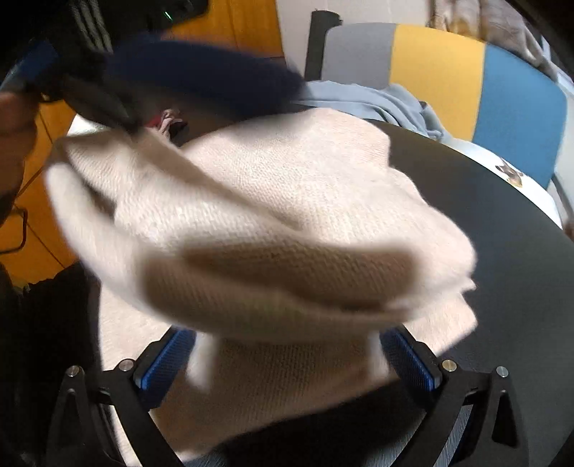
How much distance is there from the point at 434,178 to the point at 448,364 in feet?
0.86

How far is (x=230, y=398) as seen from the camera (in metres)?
0.11

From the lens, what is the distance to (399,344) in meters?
0.09

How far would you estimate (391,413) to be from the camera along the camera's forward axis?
0.10m

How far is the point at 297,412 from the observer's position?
105 millimetres

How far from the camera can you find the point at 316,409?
105mm

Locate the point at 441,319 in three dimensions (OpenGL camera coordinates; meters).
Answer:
(0.108, -0.047, -0.121)

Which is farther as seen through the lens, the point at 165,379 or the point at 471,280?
the point at 471,280

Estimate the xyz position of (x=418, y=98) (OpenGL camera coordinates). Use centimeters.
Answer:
(50.5, 58.4, -58.2)

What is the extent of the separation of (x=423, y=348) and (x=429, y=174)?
0.26 m

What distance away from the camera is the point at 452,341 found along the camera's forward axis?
0.369 feet

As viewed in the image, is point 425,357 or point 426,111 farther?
point 426,111

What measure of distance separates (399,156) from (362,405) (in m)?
0.31

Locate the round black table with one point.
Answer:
[502, 252]

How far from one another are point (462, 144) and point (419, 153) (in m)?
0.44

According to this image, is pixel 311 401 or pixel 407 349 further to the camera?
pixel 311 401

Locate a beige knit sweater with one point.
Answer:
(287, 201)

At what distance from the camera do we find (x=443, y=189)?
0.22 meters

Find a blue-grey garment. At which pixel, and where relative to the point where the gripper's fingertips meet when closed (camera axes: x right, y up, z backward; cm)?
[377,101], offset (30.7, 54.4, -44.6)

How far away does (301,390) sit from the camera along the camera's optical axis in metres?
0.11
